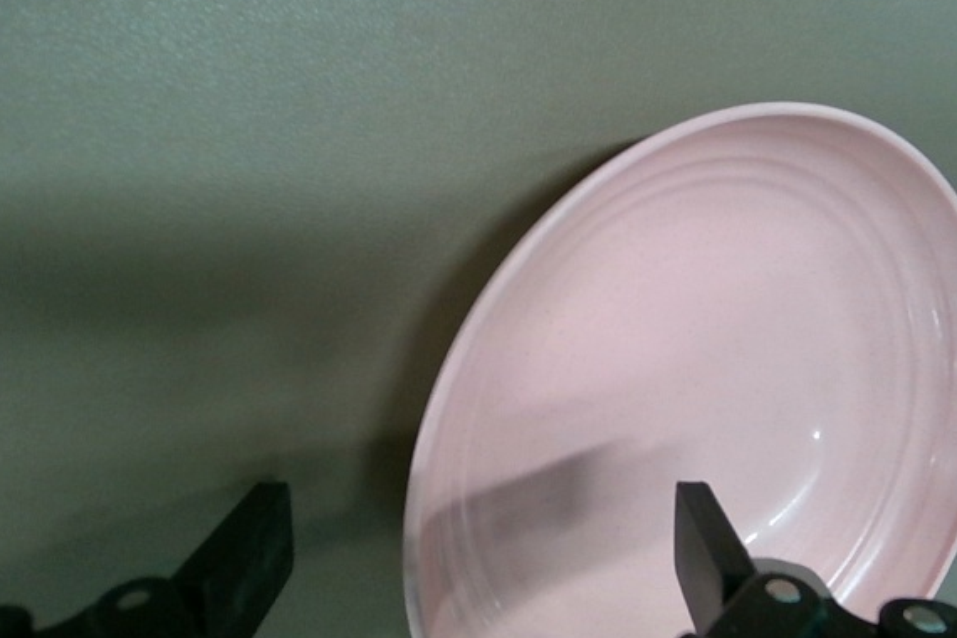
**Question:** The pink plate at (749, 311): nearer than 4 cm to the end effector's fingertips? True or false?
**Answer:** False

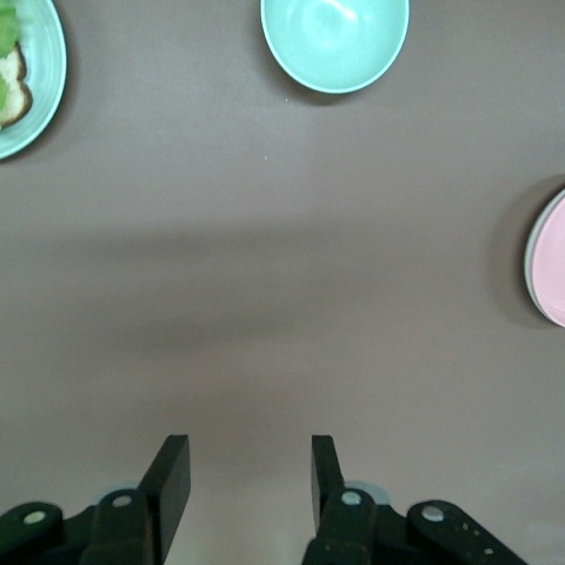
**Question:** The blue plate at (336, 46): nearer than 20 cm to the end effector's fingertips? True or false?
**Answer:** False

